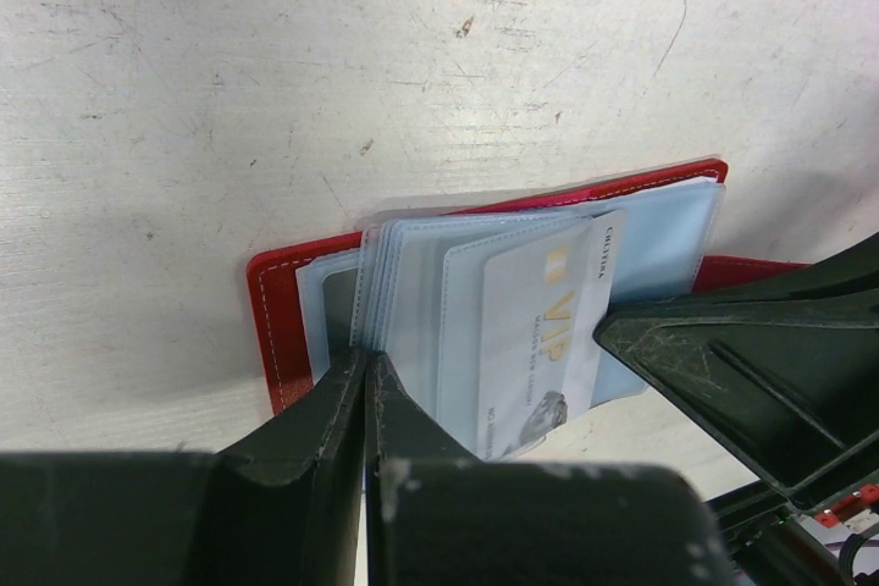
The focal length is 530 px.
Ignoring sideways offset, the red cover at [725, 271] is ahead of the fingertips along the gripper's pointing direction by 2 inches.
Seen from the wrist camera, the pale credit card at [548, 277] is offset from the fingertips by 2 inches to the right.
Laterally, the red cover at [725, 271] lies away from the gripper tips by 5 inches to the right.
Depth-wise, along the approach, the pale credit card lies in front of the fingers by 1 inch.
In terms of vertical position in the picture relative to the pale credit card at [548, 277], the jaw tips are further down.
